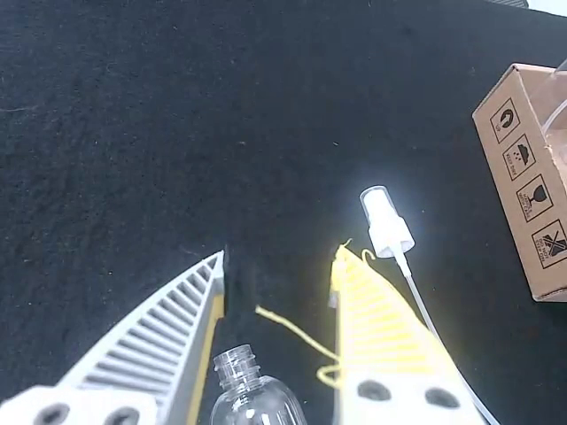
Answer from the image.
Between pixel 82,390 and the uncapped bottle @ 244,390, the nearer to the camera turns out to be pixel 82,390.
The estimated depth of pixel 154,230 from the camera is 23.7 cm.
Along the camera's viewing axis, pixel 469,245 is 26.6 cm out.
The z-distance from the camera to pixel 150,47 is 30.8 cm.
